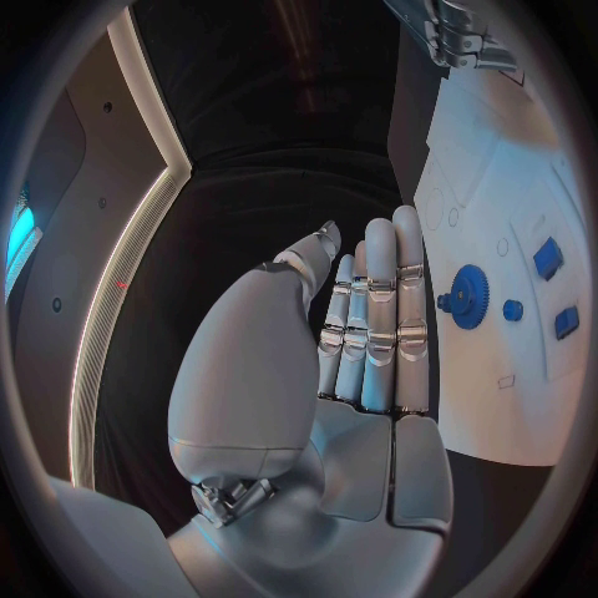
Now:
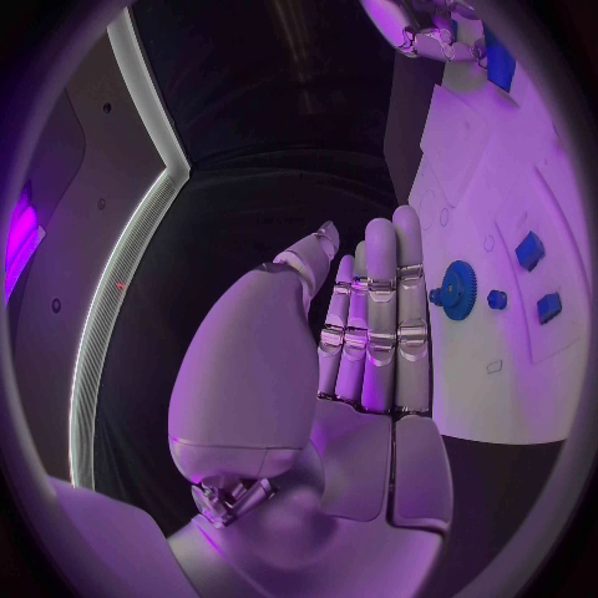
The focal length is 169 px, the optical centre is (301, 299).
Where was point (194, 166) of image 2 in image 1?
[196, 165]
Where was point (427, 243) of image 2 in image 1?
[435, 245]
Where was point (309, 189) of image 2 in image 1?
[311, 188]
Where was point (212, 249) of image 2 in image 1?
[212, 249]
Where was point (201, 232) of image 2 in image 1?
[201, 231]
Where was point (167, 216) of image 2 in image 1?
[168, 215]
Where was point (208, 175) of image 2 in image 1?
[210, 173]
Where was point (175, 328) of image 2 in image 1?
[175, 328]
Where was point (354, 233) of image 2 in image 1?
[355, 233]
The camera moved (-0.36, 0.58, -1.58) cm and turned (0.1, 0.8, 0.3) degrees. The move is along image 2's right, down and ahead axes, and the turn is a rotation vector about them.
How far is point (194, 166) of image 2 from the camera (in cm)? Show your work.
Match in image 1: (196, 165)
Lens distortion: too large to triangulate
Depth by eye ~ 128.3 cm
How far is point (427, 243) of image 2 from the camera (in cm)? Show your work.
Match in image 1: (435, 245)
Lens distortion: too large to triangulate
Depth by eye ~ 24.8 cm
